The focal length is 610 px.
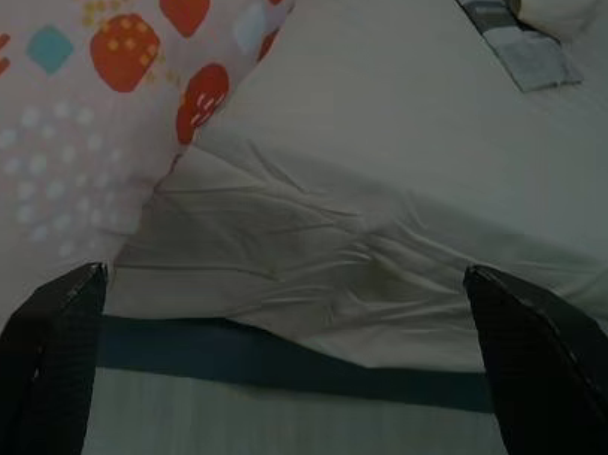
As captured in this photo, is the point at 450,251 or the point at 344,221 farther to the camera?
the point at 450,251

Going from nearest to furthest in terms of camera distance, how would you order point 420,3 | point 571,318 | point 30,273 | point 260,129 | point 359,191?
1. point 571,318
2. point 30,273
3. point 260,129
4. point 359,191
5. point 420,3

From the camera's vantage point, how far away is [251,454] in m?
0.776

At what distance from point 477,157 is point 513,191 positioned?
0.144 feet

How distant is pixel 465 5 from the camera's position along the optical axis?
2.190ft

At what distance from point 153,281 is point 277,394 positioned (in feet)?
1.273

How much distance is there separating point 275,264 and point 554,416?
0.421m

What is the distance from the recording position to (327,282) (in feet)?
1.745

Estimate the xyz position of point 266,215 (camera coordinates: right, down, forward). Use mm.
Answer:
(-29, -9, 449)

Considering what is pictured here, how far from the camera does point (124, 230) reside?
0.937 ft

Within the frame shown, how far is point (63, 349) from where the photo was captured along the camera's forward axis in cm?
8.4

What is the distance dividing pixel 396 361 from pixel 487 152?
236 millimetres

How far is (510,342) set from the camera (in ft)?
0.326

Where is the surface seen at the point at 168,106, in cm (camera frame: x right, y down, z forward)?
(-6.6, -5.9, 28.2)

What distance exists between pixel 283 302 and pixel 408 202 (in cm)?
15.3

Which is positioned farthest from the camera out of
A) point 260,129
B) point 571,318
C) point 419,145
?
point 419,145

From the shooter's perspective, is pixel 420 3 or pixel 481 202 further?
pixel 420 3

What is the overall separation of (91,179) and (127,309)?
30.3 cm

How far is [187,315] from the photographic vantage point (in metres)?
0.558

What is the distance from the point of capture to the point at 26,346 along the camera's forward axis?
0.252 feet

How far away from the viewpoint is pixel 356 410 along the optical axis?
891 mm

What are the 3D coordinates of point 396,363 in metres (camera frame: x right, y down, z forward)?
(0.095, 0.142, 0.645)

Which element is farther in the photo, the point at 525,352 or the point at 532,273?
the point at 532,273
